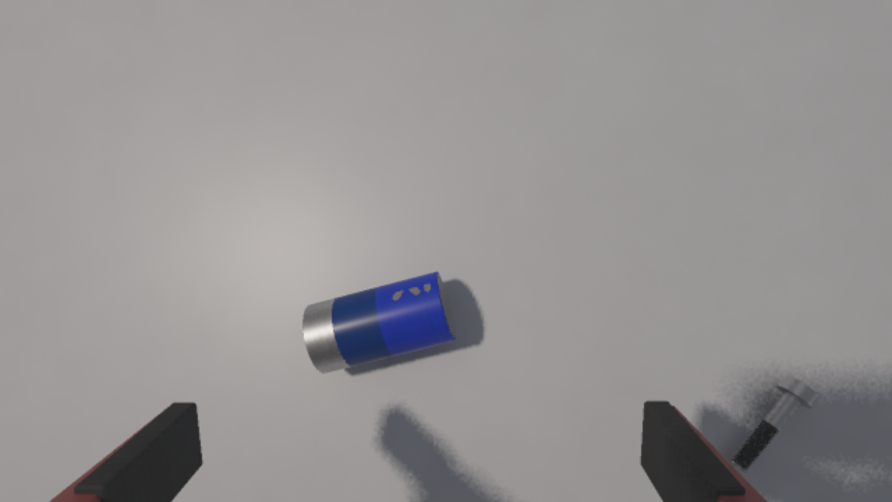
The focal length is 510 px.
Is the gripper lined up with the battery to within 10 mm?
no

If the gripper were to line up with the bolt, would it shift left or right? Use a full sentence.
To bring the tool in line with the bolt, nudge it right.

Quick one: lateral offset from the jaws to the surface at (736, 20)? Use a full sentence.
The arm's lateral step to align the jaws with the surface at (736, 20) is 119 mm to the right.

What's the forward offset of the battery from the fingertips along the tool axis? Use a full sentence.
In the pointing direction, the distance still to close between the jaws and the battery is 51 mm.

